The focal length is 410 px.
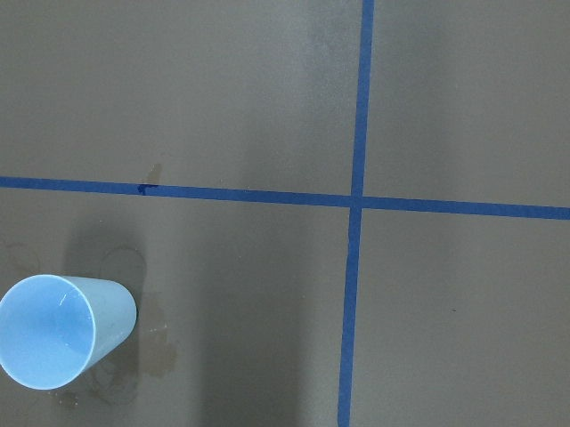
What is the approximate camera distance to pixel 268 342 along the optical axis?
0.345 m

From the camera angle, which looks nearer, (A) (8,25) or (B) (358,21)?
(B) (358,21)

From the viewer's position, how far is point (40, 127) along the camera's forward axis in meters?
0.380

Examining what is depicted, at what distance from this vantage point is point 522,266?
0.329 metres

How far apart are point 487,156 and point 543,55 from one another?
0.097 meters

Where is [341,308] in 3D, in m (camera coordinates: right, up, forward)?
(0.047, -0.080, 0.341)

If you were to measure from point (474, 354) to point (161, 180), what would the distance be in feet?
0.982

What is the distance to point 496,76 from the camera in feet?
1.125

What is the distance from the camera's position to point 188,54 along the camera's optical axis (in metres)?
0.371

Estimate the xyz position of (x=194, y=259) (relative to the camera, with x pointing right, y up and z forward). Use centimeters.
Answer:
(-7.8, -4.1, 35.6)

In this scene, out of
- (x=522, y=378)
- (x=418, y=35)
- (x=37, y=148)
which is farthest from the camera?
(x=37, y=148)

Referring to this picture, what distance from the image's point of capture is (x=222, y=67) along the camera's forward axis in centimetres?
36.7

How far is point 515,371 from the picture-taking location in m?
0.324

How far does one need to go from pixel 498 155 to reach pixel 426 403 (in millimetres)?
210

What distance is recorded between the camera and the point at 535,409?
0.320 meters

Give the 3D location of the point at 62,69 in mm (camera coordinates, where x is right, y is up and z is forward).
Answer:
(-207, 133, 382)

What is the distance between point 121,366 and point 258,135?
23.4 centimetres

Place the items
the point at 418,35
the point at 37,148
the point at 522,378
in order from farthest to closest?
the point at 37,148 > the point at 418,35 > the point at 522,378

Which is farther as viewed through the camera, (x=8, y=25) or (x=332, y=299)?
(x=8, y=25)

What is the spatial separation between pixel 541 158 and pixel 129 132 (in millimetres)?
352

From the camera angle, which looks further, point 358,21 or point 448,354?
point 358,21

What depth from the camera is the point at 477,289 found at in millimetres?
331

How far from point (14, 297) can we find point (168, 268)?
11.4 cm
